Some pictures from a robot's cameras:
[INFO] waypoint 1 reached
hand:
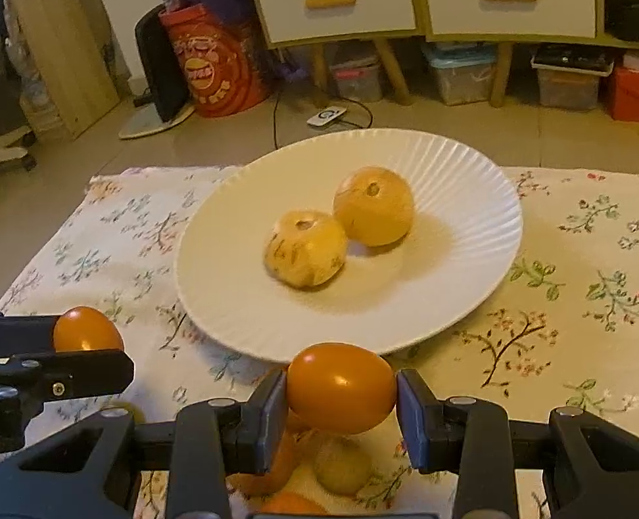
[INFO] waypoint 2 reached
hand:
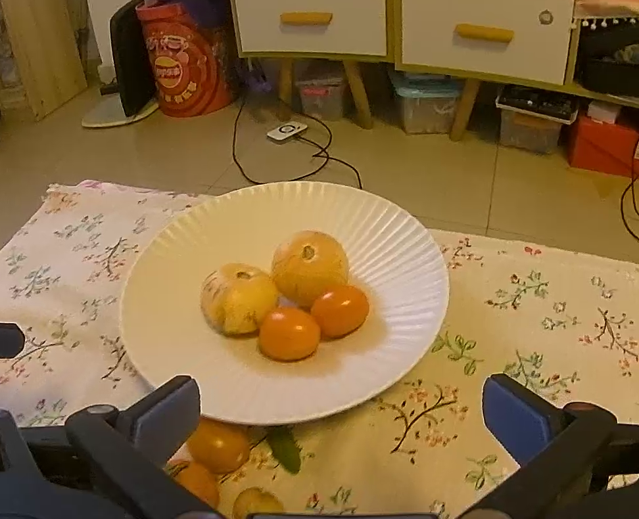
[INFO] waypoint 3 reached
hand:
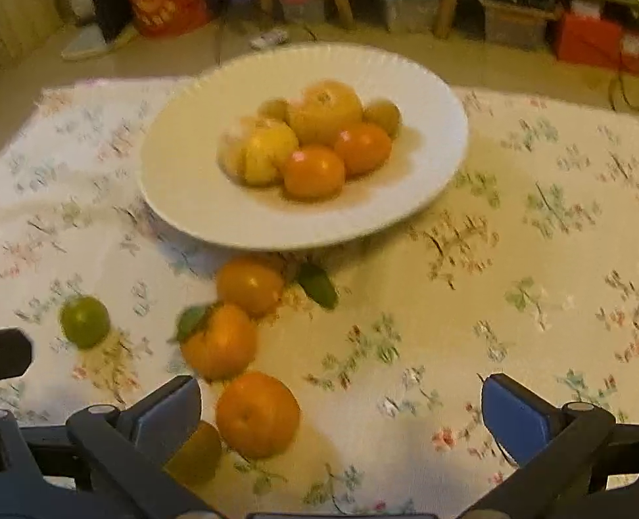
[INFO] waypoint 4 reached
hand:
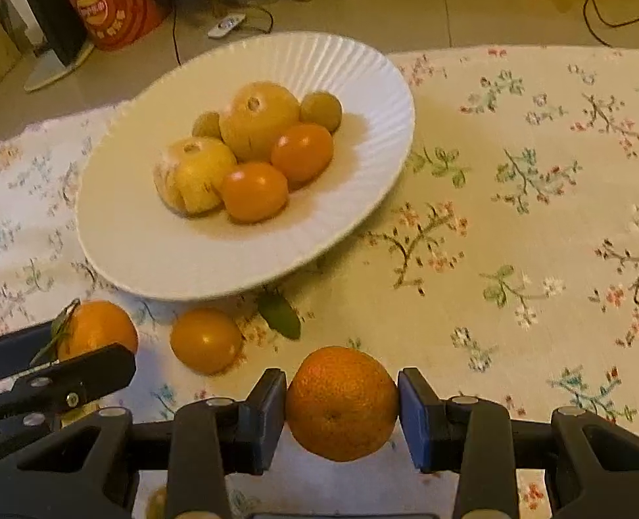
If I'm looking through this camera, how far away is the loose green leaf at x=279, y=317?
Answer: 247 millimeters
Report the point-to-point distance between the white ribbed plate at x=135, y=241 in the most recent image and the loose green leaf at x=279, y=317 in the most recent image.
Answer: 94 millimeters
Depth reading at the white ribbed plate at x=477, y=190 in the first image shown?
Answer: 292 millimeters
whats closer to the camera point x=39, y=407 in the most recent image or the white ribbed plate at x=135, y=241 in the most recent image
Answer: point x=39, y=407 in the most recent image
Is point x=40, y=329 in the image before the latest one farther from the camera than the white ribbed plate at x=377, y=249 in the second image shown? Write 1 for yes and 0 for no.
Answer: 0
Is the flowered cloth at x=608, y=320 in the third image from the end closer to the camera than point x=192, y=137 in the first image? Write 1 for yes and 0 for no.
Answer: 1
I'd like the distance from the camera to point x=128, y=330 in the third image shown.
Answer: 265 millimeters
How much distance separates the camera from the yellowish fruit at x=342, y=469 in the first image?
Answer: 199 millimeters
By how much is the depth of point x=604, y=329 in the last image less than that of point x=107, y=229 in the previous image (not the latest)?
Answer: 121 millimeters
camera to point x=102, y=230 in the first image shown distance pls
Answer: 422 millimeters
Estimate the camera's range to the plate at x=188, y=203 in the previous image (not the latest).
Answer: 277 millimeters
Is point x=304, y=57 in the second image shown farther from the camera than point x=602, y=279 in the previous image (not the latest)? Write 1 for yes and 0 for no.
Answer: 1
